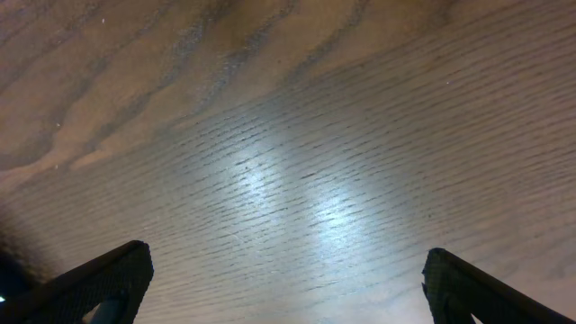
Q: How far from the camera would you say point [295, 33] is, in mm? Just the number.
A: 134
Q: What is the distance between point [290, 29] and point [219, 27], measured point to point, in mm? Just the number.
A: 33
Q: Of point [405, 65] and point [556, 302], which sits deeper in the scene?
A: point [556, 302]
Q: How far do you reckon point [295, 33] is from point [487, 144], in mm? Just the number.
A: 112
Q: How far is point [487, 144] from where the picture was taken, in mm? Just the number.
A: 149
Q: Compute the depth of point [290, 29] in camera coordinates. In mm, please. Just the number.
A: 133
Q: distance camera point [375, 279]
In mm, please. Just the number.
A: 202
